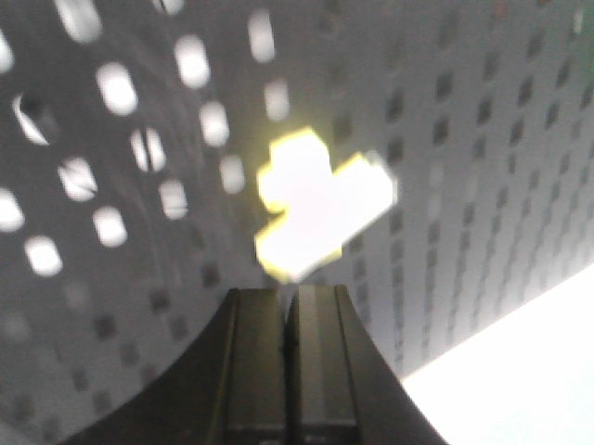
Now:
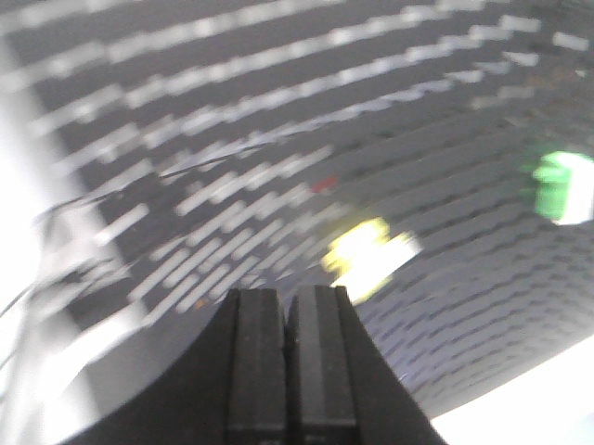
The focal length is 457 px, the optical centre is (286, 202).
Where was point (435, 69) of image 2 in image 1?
out of view
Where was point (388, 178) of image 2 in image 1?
[303, 40]
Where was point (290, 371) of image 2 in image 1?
on the gripper
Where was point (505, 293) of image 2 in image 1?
[505, 209]
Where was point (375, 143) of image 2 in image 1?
out of view
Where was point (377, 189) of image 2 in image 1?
[283, 66]
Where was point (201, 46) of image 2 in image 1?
out of view
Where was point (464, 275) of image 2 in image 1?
[448, 195]
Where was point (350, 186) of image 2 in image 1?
[223, 66]
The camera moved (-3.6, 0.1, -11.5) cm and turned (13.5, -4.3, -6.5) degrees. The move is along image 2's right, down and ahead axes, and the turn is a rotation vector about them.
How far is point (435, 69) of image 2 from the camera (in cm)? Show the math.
In image 1: out of view, so can't triangulate
Estimated depth ~ 21.4 cm
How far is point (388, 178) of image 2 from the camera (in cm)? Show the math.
In image 1: (303, 40)
Lens distortion: small
With the camera's turn undone = (303, 40) rotated by (-13.5, 4.3, 6.5) degrees = (347, 158)
Shift in x = 347 - 388 = -41 px
Pixels from centre = 347 - 286 = 61 px
Depth = (focal length * move right - pixels from centre * move ahead) / shift = (457 * (-3.6) - 61 * (-11.5)) / (-41) = (-1645.2 - (-701.5)) / (-41) = -943.7 / (-41) = 23.0 cm
